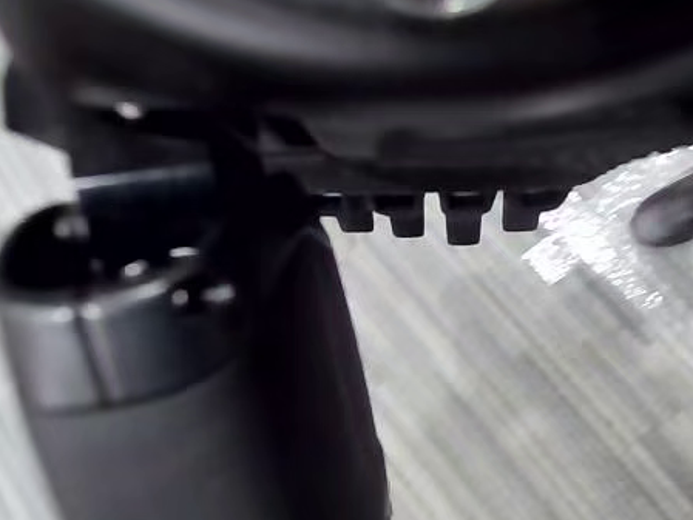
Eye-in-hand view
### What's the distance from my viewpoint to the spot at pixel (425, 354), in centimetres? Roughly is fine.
65 centimetres

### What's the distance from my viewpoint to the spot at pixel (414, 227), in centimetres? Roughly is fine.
13 centimetres

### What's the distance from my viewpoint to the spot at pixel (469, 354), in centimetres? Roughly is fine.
62 centimetres

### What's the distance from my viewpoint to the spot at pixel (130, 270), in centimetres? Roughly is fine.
5 centimetres

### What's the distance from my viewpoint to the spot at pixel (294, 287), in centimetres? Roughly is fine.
6 centimetres

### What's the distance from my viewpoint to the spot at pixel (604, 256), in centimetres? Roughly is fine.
54 centimetres

